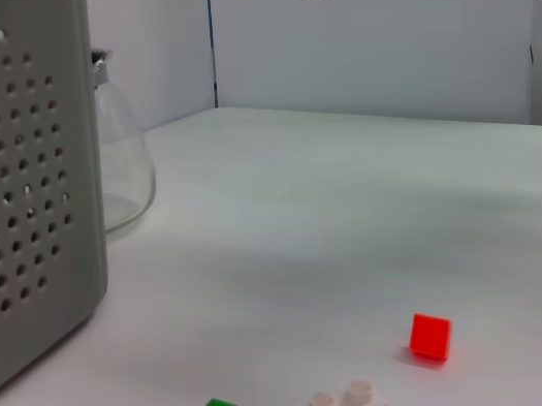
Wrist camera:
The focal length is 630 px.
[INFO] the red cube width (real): 1.6 centimetres.
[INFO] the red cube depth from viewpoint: 27.5 centimetres.
